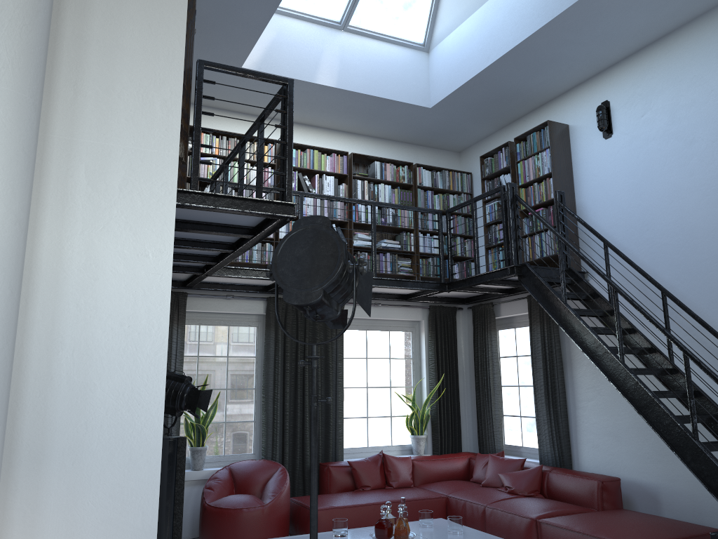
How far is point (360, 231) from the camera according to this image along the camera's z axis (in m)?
7.61

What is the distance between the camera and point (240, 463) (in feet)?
20.3

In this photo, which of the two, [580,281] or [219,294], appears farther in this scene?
[219,294]

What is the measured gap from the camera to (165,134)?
6.78ft

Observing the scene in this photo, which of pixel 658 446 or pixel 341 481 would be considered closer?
pixel 658 446

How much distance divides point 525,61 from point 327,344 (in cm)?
365

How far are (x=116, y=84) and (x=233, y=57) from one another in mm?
4205

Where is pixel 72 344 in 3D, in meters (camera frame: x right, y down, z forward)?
(-0.84, 0.29, 1.82)

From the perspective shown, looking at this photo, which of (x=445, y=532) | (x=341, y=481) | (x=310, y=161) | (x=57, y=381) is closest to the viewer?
(x=57, y=381)

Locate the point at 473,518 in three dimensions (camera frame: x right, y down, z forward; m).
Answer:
(1.06, 2.55, 5.77)

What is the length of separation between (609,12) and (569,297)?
8.23 feet

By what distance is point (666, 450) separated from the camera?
532 centimetres

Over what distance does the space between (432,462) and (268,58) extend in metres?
4.73

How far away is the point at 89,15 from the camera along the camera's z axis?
2.04 meters

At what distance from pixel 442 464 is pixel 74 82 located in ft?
20.1

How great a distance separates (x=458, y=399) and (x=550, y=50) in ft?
13.6

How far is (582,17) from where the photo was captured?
17.8ft

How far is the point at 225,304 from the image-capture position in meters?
6.70

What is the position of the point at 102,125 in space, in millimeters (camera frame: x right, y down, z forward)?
(-819, -378, 1980)

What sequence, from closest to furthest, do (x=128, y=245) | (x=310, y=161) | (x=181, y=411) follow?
(x=128, y=245)
(x=181, y=411)
(x=310, y=161)

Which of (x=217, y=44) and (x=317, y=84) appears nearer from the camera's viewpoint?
(x=217, y=44)

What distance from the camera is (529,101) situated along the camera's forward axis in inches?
276

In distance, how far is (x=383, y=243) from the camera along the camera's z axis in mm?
7443
